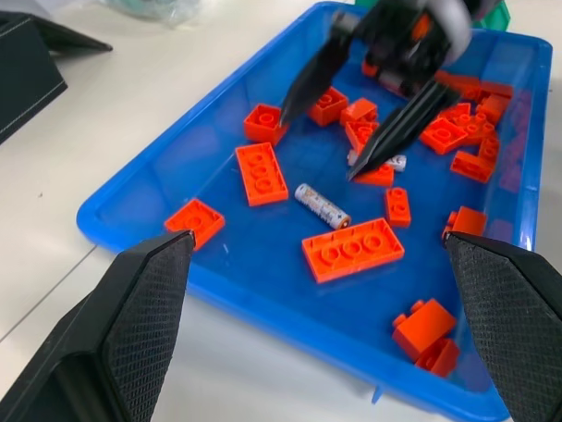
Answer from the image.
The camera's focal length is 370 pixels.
pixel column 543, row 277 z-depth: 0.066 m
camera range to pixel column 409, row 278: 0.229 m
range to pixel column 54, row 332: 0.059 m
deeper of pixel column 64, row 115 and pixel column 285, row 355: Pixel column 64, row 115
pixel column 237, row 130 depth estimate: 0.312 m
